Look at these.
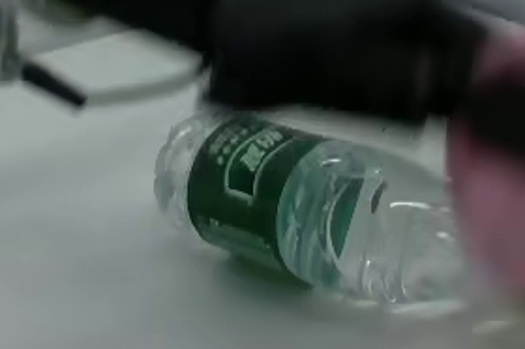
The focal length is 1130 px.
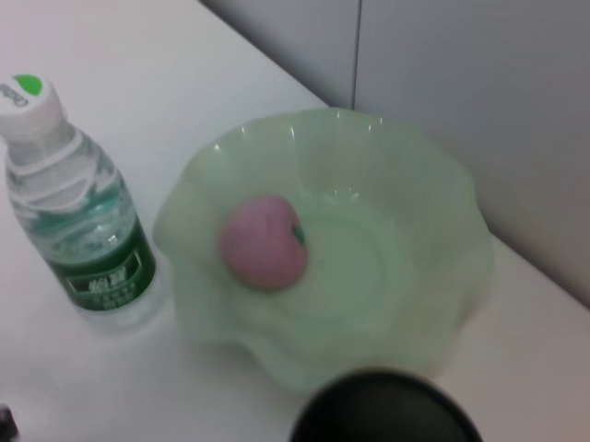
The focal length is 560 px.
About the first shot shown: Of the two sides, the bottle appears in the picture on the right.
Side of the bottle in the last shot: left.
